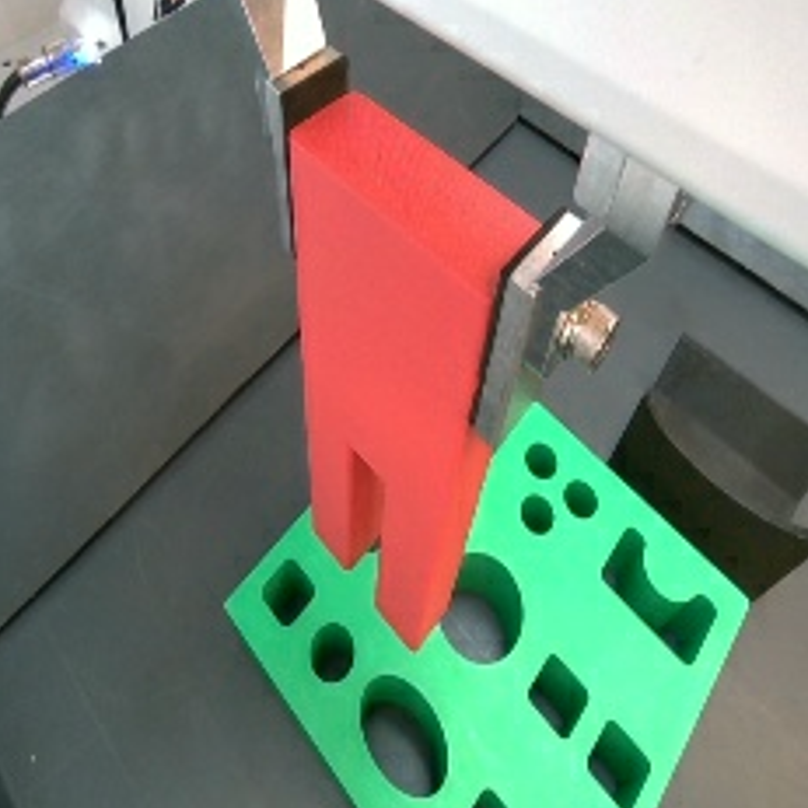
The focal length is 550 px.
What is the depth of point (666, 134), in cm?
6.9
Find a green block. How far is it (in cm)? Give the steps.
Pixel: (617, 634)
Endpoints: (335, 775), (685, 543)
Size in the image = sqrt((685 - 335)^2 + (775 - 543)^2) = 420 px
Physical size ≈ 24.0 cm
Distance = focal length * physical size / size in the image = 550 * 24.0 / 420 = 31.4 cm
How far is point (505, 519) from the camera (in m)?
0.353
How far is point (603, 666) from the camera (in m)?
0.314
